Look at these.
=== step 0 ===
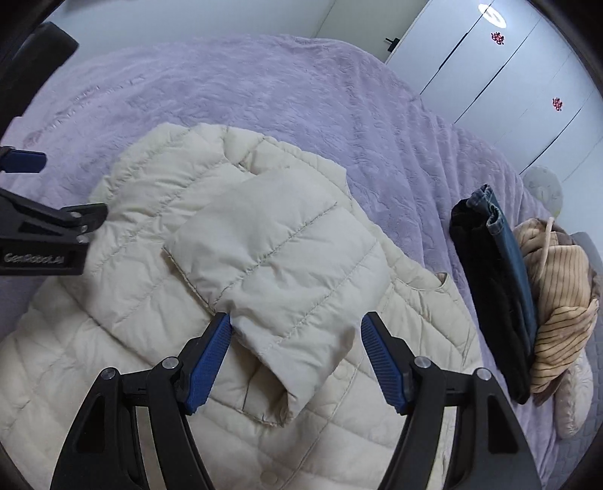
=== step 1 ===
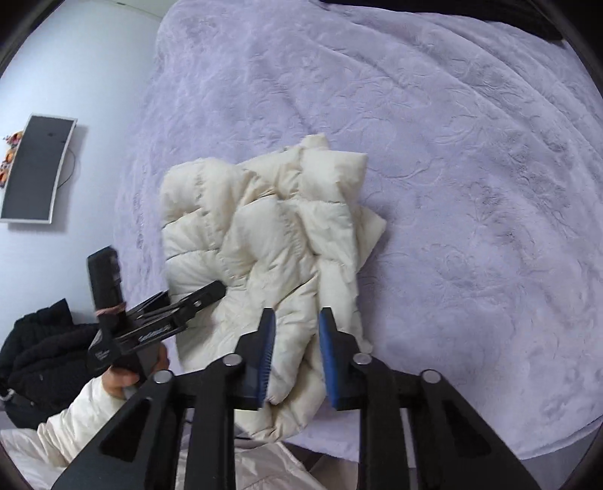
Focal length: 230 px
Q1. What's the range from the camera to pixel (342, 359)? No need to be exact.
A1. ~8 cm.

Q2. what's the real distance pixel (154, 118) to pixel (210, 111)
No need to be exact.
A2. ~35 cm.

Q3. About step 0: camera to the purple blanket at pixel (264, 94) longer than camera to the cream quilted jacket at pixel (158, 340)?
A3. Yes.

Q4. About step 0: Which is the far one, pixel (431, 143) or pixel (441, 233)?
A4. Pixel (431, 143).

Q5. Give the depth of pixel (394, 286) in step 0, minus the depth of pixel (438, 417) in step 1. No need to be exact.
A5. 15 cm.

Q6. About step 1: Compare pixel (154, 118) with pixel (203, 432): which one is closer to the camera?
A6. Pixel (203, 432).

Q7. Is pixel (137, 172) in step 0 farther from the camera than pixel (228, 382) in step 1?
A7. Yes.

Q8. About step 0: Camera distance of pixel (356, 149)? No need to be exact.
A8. ~32 cm.

